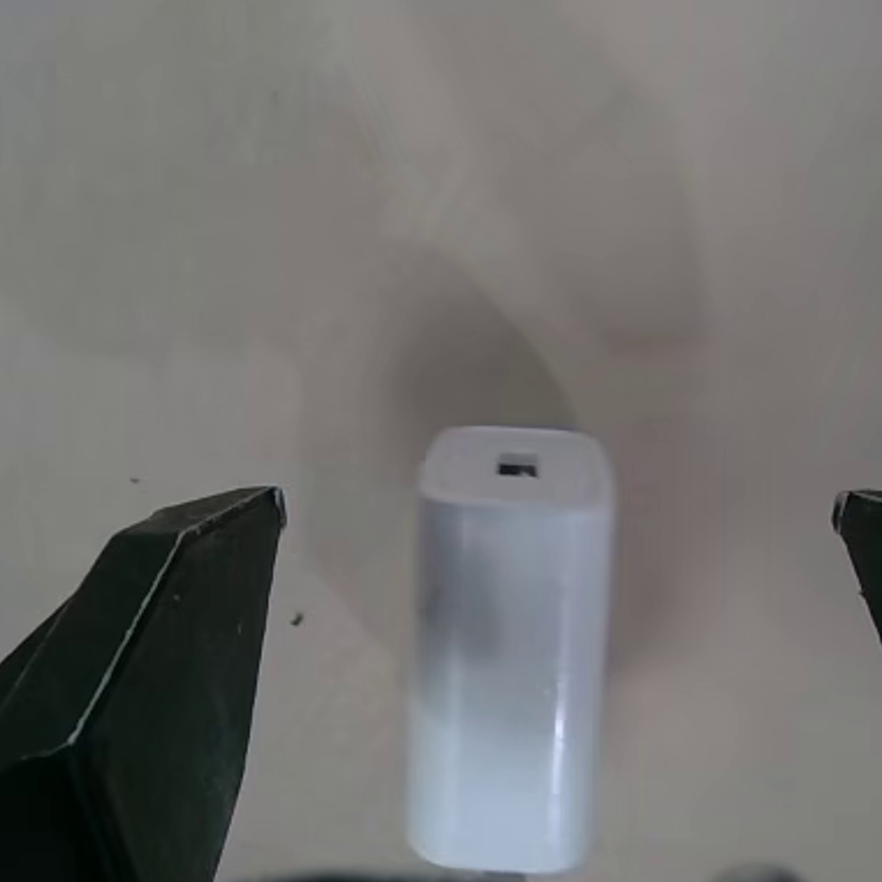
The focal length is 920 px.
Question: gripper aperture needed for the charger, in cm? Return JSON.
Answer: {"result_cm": 2.2}

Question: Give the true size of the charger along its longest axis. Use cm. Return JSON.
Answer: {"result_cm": 5.7}

